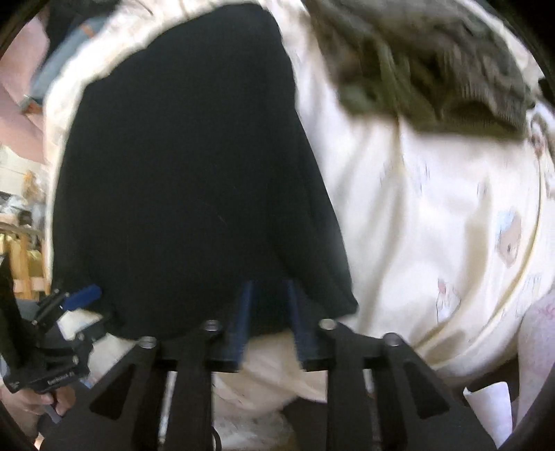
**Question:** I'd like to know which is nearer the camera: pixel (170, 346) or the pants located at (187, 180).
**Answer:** Pixel (170, 346) is the nearer one.

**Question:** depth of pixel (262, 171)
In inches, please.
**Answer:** Roughly 6.2 inches.

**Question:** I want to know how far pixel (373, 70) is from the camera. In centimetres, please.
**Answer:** About 14.4 centimetres.

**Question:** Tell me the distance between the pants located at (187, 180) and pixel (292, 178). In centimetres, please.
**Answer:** Looks like 8.6 centimetres.

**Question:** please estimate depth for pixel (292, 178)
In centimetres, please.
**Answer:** I'd say 15.3 centimetres.

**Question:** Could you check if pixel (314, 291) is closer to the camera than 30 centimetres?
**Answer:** yes

